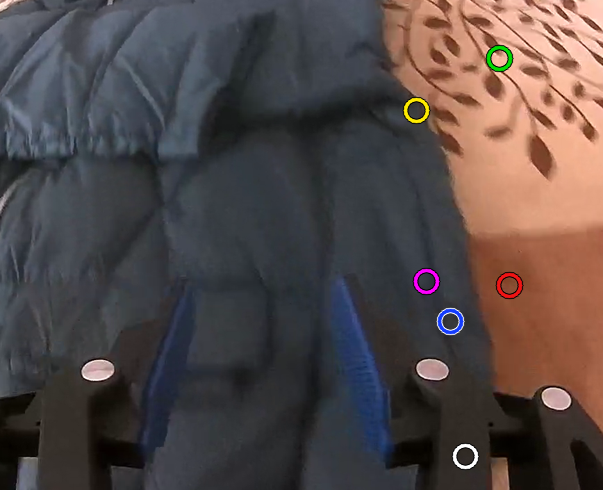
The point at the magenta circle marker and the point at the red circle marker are 6.1 cm apart.
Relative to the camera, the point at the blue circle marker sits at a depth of 19.5 cm.
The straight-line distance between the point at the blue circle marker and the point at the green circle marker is 24.6 cm.
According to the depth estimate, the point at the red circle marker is 22.6 cm from the camera.
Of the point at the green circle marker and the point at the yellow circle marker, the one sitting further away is the point at the green circle marker.
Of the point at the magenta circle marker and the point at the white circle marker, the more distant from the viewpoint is the point at the magenta circle marker.
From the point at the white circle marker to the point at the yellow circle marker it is 24.6 cm.
